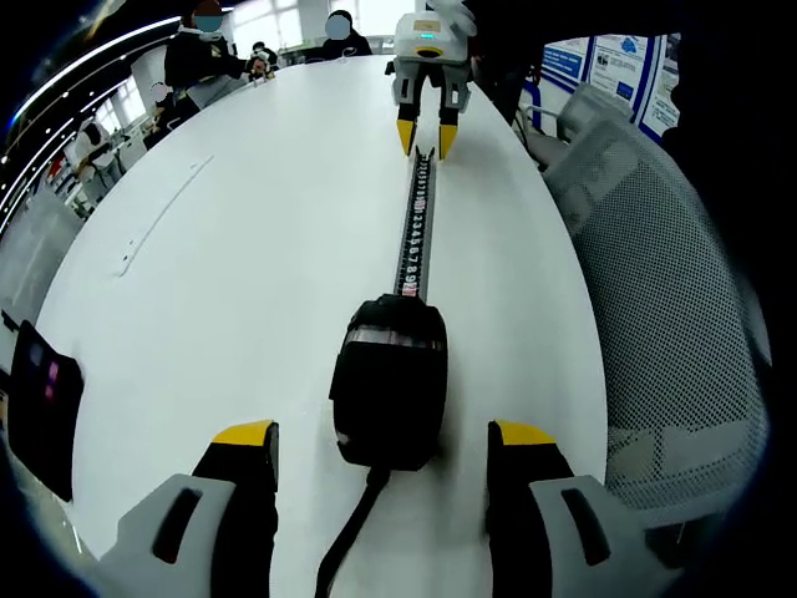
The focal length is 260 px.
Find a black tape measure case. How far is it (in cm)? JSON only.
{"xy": [391, 368], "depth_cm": 8.9}
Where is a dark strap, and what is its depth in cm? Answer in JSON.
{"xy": [377, 476], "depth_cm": 13.3}
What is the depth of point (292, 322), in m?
0.20
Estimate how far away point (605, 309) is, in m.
0.21
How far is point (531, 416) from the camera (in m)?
0.15
